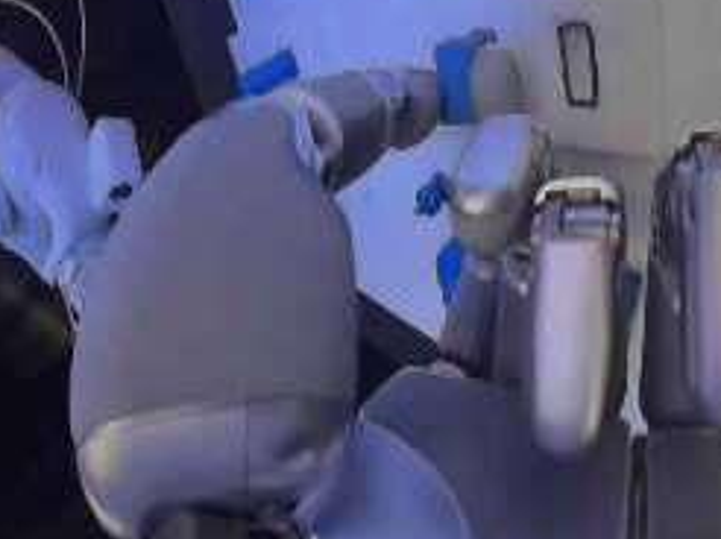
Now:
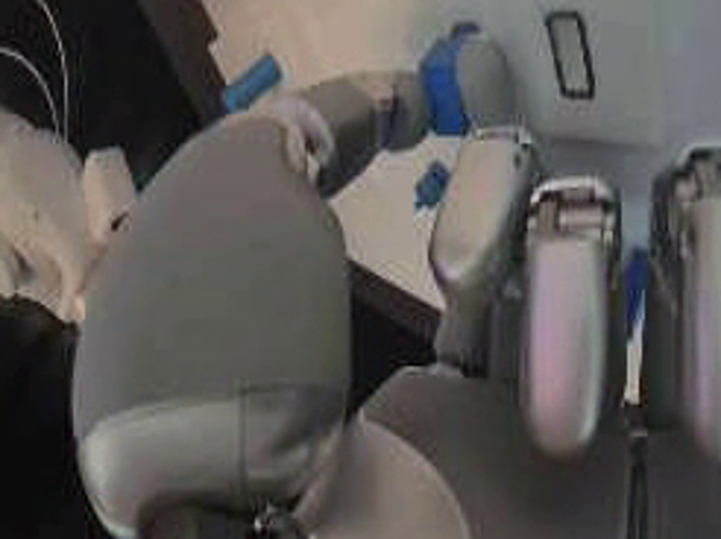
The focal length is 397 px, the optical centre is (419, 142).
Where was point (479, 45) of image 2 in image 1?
[493, 51]
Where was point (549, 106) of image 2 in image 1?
[555, 112]
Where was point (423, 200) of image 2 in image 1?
[424, 208]
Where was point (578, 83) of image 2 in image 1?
[584, 91]
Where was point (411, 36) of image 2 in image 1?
[429, 39]
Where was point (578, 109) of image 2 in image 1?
[583, 117]
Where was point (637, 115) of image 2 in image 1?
[635, 126]
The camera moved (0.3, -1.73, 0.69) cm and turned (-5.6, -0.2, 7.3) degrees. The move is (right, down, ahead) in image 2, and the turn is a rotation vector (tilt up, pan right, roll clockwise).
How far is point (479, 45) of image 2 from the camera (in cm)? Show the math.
Same point in image 1: (493, 51)
Lens distortion: too large to triangulate
Estimated depth ≈ 12.3 cm
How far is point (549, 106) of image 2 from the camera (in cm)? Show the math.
Same point in image 1: (555, 112)
Lens distortion: small
With the camera's turn undone = (555, 112) rotated by (5.6, 0.2, -7.3) degrees = (551, 55)
Shift in y = 55 - 106 = -51 px
Pixels from centre = 55 - 142 = -87 px
Depth = (focal length · move down - pixels from centre · move ahead) / shift = (397 · (-1.73) - (-87) · 0.69) / (-51) = (-686.81 - (-60.03)) / (-51) = -626.78 / (-51) = 12.3 cm
